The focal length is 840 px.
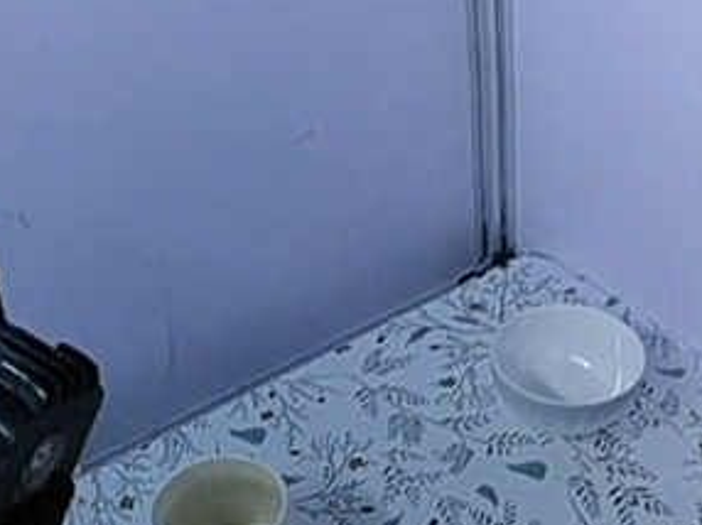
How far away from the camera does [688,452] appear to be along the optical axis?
59.4cm

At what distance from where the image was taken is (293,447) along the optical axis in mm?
650

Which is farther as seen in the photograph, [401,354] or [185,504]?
[401,354]

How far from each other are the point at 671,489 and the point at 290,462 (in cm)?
29.2

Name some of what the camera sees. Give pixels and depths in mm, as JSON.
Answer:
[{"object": "white bowl", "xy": [570, 356], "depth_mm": 651}, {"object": "cup", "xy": [227, 513], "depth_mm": 525}]

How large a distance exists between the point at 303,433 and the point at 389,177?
0.261 meters

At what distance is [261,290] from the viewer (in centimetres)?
76.0

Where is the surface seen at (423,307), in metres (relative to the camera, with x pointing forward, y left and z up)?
(0.785, -0.068, -0.043)

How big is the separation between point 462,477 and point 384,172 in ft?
1.003

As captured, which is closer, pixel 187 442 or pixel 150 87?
pixel 150 87

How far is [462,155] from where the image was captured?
2.708 ft

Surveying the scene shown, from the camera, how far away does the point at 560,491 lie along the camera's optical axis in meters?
0.581

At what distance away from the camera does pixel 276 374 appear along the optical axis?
0.800 metres

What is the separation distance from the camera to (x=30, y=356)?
16.8 cm

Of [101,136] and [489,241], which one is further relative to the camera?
[489,241]

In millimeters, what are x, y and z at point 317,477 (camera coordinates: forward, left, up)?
(622, 26, -163)

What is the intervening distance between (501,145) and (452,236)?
111 mm

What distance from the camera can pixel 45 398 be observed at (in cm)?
15.7
